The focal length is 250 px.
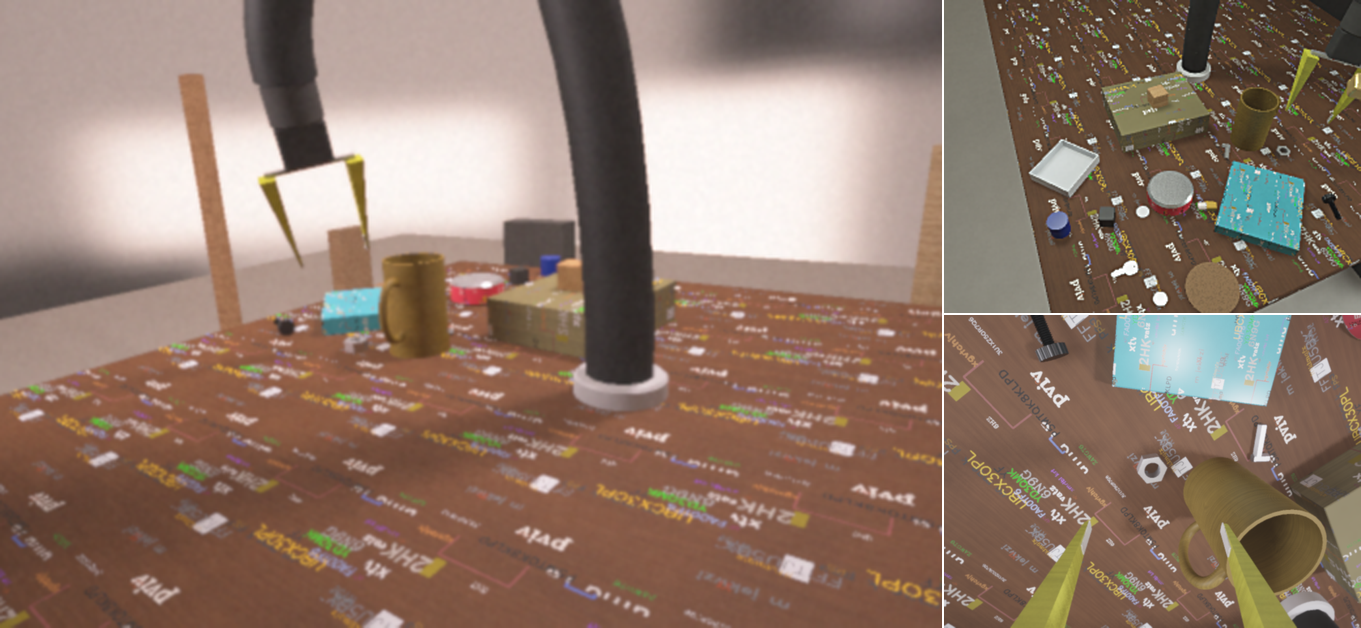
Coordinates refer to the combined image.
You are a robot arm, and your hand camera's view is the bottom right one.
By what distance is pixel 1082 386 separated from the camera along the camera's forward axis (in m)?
0.224

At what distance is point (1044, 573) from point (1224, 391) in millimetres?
274

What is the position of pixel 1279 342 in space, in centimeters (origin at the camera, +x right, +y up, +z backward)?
(10.7, 10.9, -21.1)

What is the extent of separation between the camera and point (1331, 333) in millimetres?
239

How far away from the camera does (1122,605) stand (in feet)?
1.058

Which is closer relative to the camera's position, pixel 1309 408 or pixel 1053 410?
pixel 1053 410

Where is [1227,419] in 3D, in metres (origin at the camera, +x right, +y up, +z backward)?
(0.076, 0.053, -0.255)

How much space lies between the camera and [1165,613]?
1.113 ft

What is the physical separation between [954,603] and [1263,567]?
0.335 m

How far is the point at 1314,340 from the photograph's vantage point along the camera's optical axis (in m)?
0.239

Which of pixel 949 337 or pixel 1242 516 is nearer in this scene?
pixel 1242 516

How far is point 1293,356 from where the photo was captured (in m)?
0.242

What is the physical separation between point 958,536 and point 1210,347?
0.995 feet

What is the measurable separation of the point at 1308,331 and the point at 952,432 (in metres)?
0.338

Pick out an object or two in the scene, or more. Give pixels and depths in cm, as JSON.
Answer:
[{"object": "nut", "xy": [1151, 475], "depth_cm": 25.6}, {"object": "hex key", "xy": [1259, 445], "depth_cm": 26.1}, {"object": "mug", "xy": [1243, 508], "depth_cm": 17.8}, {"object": "bolt", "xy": [1049, 347], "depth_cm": 18.9}]

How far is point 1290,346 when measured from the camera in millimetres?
238

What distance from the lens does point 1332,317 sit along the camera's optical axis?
9.22 inches

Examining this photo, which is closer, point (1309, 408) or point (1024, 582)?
point (1309, 408)
